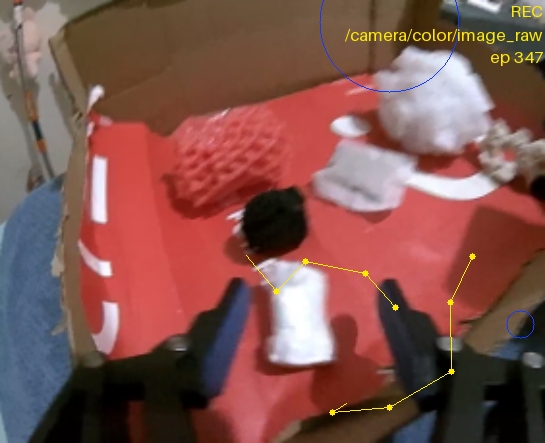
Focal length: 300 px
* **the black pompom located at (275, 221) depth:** 15 cm
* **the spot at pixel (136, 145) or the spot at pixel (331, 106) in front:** the spot at pixel (136, 145)
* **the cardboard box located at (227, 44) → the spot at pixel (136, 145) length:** 11 cm
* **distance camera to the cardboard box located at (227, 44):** 22 cm
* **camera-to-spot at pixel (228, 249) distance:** 17 cm
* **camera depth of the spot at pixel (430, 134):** 17 cm
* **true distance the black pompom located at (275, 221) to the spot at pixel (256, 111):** 7 cm
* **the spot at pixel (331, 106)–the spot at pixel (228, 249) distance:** 17 cm
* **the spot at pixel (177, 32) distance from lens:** 19 cm
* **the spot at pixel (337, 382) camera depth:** 12 cm
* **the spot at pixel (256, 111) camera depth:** 17 cm
